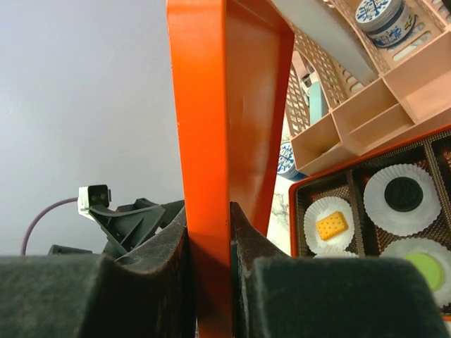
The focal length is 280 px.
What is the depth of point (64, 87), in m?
0.637
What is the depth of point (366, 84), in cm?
43.4
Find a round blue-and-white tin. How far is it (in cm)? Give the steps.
Pixel: (385, 20)
Opposite edges: (357, 23), (414, 23)
Size in pixels = 414 − 357 = 57 px
Physical size ≈ 8.8 cm
Depth = focal length × physical size ÷ size in pixels = 280 × 8.8 ÷ 57 = 43.2 cm
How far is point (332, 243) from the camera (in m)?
0.435
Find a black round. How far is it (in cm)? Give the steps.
Pixel: (403, 193)
Opposite edges: (395, 178), (411, 210)
Size in pixels = √((411 − 395)² + (210 − 178)²) = 36 px
Physical size ≈ 4.7 cm
Depth = focal length × physical size ÷ size in pixels = 280 × 4.7 ÷ 36 = 36.6 cm
